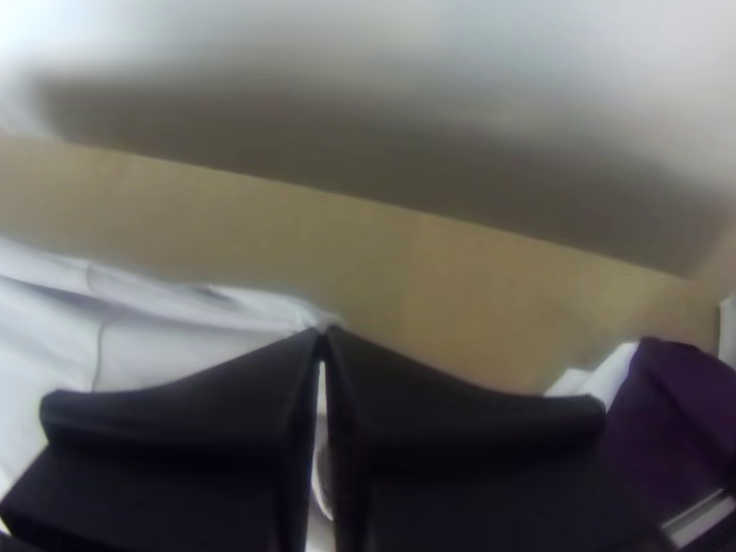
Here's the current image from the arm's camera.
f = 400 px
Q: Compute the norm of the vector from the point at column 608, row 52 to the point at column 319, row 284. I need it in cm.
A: ~30.4 centimeters.
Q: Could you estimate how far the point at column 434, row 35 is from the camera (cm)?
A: ~30.3 centimeters.
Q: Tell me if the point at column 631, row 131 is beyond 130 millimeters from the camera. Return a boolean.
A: True
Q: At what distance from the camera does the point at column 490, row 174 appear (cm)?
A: ~46.7 centimeters.
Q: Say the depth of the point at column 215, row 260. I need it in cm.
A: ~20.4 centimeters.
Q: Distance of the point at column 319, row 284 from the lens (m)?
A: ~0.201 meters.
